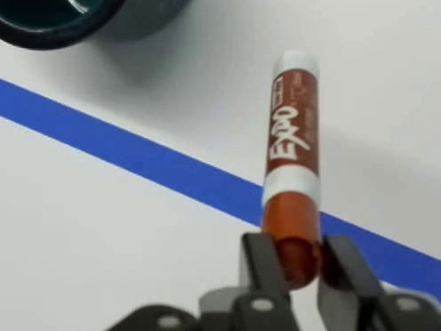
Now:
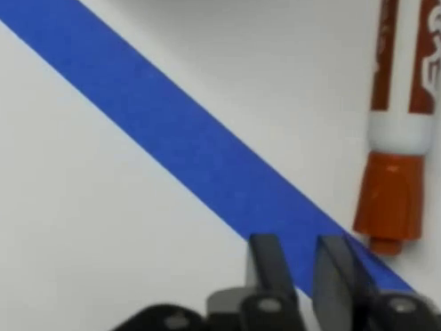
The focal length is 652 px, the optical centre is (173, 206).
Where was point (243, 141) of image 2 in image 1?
[232, 168]
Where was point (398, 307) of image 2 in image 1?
on the gripper
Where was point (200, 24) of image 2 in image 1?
[189, 116]
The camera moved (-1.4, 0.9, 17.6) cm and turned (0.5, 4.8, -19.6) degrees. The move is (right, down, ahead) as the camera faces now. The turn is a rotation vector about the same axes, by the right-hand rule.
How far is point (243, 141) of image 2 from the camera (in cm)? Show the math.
Match in image 1: (232, 168)
Lens distortion: small
Without the rotation = (232, 168) rotated by (-0.5, -4.8, 19.6) degrees = (187, 186)
Parallax in x = 187 - 243 = -56 px
Pixels from centre = 187 - 173 = 14 px
Depth = (focal length * move right - pixels from centre * move ahead) / parallax = (652 * (-1.4) - 14 * 17.6) / (-56) = (-912.8 - 246.4) / (-56) = -1159.2 / (-56) = 20.7 cm
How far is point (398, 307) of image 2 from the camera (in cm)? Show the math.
Match in image 1: it moves with the camera, so can't triangulate
Estimated depth ~ 12.6 cm
